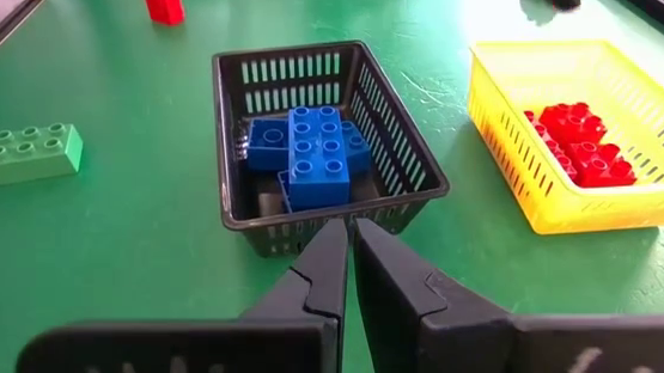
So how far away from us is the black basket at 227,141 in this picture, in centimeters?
About 21.9 cm from the camera.
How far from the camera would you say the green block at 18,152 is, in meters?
About 0.243 m from the camera.
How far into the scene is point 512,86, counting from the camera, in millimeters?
Looks like 310 mm.
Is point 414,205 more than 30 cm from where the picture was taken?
nope
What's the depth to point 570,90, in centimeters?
31.8 cm or so.
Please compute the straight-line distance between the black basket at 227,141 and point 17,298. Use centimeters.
Roughly 13.7 cm.
